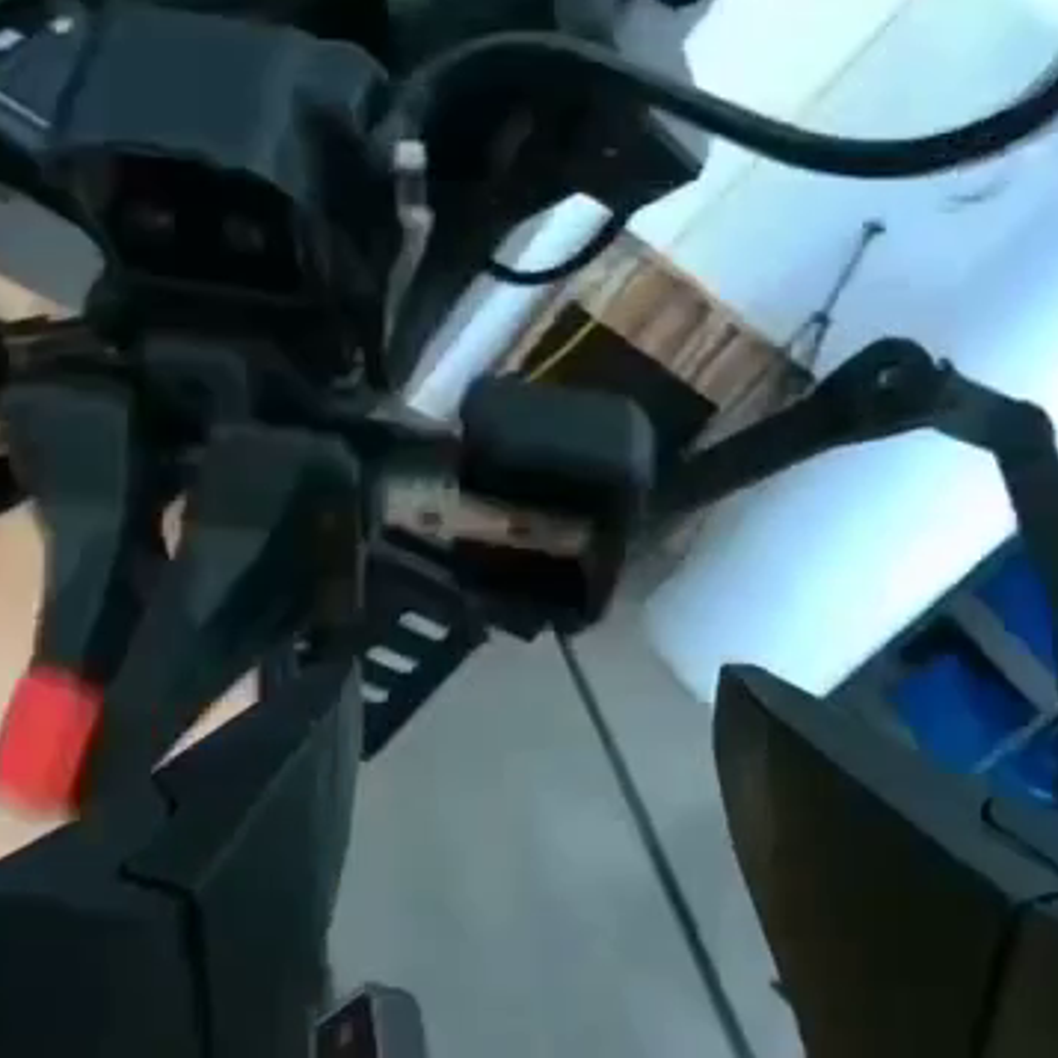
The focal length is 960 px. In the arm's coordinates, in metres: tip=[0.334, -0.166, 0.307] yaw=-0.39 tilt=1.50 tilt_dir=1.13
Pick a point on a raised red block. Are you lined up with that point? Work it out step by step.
Raised red block: pixel (42, 736)
Spot straight below the gripper: below the image
Gap right in the image ≈ -0.040 m
Gap up in the image ≈ 0.044 m
Image right, in the arm's axes = (cos(yaw), sin(yaw)) = (cos(-0.39), sin(-0.39)) = (0.925, -0.380)
Image up, in the arm's axes = (-sin(yaw), cos(yaw)) = (0.380, 0.925)
Move = gap right * image right + gap up * image up = -0.040 * (0.925, -0.380) + 0.044 * (0.380, 0.925) = (-0.020, 0.056) m
Goal = tip + move = (0.334, -0.166) + (-0.020, 0.056) = (0.314, -0.110) m
Length of the move = sqrt((-0.020)^2 + 0.056^2) = 0.059 m
Lined up (within 0.02 m)? 0.059 >= 0.02, so no
